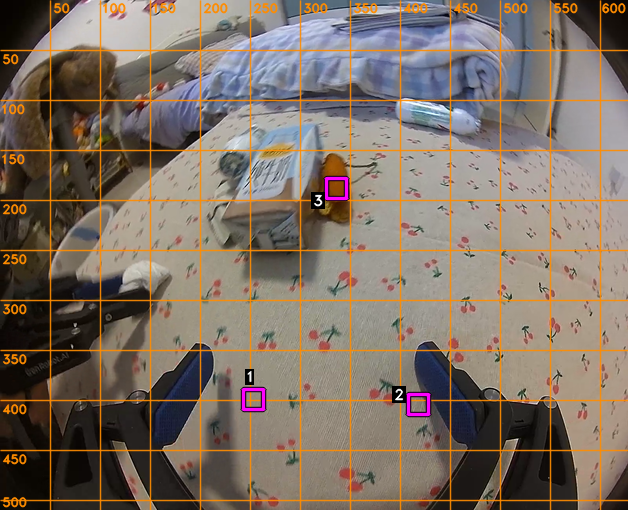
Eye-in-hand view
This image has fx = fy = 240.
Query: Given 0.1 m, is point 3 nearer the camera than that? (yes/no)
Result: no
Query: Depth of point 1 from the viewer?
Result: about 0.111 m
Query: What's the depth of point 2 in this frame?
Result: about 0.098 m
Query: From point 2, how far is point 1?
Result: about 0.083 m
